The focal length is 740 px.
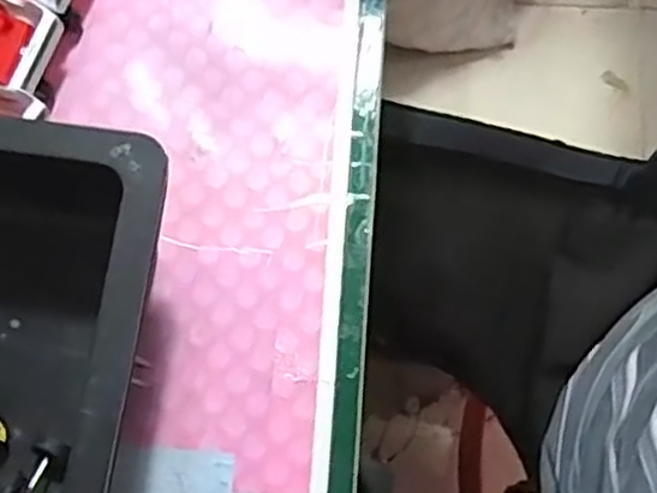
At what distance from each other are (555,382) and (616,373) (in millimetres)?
73

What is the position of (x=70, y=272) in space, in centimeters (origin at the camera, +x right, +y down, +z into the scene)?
(-13.7, 1.4, 38.7)

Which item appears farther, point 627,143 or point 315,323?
point 627,143

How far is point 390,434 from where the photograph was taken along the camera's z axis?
1.08m

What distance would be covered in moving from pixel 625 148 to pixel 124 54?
0.94 meters

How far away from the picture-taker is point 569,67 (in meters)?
1.21

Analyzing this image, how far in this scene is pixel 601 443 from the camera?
1.328 ft

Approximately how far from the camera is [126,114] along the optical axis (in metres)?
0.42

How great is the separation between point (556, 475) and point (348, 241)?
7.86 inches

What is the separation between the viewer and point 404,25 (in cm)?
110.9

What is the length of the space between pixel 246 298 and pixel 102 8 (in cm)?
19.3

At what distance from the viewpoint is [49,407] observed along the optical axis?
0.38 m

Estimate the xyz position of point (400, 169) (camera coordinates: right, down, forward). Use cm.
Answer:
(5.1, -5.4, 53.9)

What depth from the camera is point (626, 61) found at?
1210 millimetres

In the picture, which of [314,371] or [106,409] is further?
[314,371]

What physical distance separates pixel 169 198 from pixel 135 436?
0.13 m

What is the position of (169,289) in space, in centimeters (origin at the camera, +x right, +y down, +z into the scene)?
(-8.7, 2.4, 40.1)

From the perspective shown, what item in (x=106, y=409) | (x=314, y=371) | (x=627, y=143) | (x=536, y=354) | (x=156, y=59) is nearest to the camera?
(x=106, y=409)

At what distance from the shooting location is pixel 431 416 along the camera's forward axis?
3.568 ft

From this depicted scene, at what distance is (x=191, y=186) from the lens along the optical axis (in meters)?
0.42

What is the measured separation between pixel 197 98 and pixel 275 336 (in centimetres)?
14.5

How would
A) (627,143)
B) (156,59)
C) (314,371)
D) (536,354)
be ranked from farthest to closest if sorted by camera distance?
(627,143) > (536,354) > (156,59) > (314,371)

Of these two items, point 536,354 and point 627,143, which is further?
point 627,143
